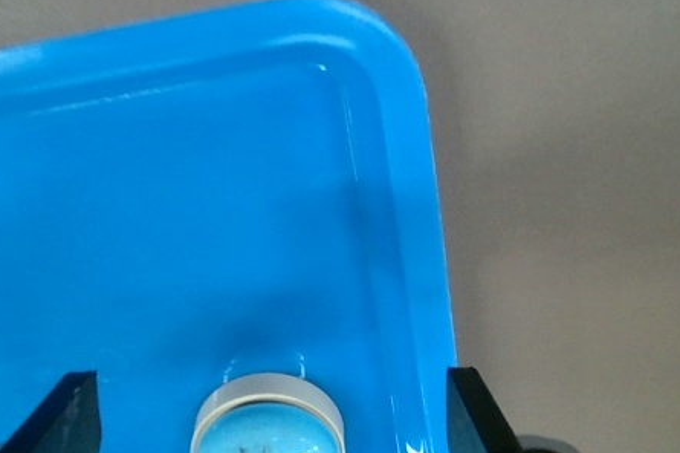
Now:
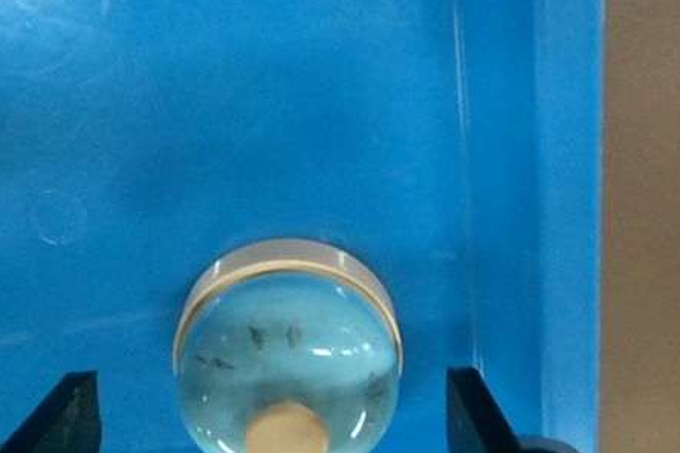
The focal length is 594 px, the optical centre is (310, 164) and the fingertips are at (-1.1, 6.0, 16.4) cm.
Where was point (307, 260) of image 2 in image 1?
[276, 393]
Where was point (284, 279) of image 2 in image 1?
[260, 409]
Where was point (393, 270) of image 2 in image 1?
[338, 390]
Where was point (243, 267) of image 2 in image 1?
[233, 399]
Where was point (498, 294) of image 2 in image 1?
[406, 409]
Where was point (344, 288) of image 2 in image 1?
[301, 411]
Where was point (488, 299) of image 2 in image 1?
[402, 409]
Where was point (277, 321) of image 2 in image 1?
[256, 442]
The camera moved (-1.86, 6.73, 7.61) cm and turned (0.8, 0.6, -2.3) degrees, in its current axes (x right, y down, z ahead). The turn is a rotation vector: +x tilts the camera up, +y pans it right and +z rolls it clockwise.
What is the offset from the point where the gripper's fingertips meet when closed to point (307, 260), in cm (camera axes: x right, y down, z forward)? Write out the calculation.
Match in image 1: (276, 393)
Lens distortion: small
Corrected for the turn = (276, 393) rotated by (-0.8, -0.6, 2.3) degrees = (260, 401)
Disparity in y = 401 - 260 = 141 px
Pixels from centre = 401 - 164 = 237 px
Depth = (focal length × move down - pixels from centre × move ahead) / disparity = (594 × 6.73 - 237 × 7.61) / 141 = (3997.62 - 1803.57) / 141 = 2194.05 / 141 = 15.6 cm
Right of the camera = (x - centre x) × depth / focal length = (307 - 310) × 15.6 / 594 = -0.1 cm
Down from the camera = (y - centre y) × depth / focal length = (260 - 164) × 15.6 / 594 = 2.5 cm
Offset = (right, down, depth) - fingertips = (-0.1, 2.5, 15.6) - (-1.1, 6.0, 16.4) = (1.0, -3.5, -0.8) cm
Between the fingers? no
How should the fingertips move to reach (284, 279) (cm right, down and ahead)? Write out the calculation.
Match in image 1: (260, 409)
Lens distortion: small
Corrected for the turn = (260, 409) rotated by (-0.8, -0.6, 2.3) degrees = (243, 417)
Disparity in y = 417 - 279 = 138 px
Pixels from centre = 417 - 164 = 253 px
Depth = (focal length × move down - pixels from centre × move ahead) / disparity = (594 × 6.73 - 253 × 7.61) / 138 = (3997.62 - 1925.33) / 138 = 2072.29 / 138 = 15.0 cm
Right of the camera = (x - centre x) × depth / focal length = (284 - 310) × 15.0 / 594 = -0.7 cm
Down from the camera = (y - centre y) × depth / focal length = (279 - 164) × 15.0 / 594 = 2.9 cm
Offset = (right, down, depth) - fingertips = (-0.7, 2.9, 15.0) - (-1.1, 6.0, 16.4) = (0.4, -3.1, -1.4) cm
Between the fingers? no
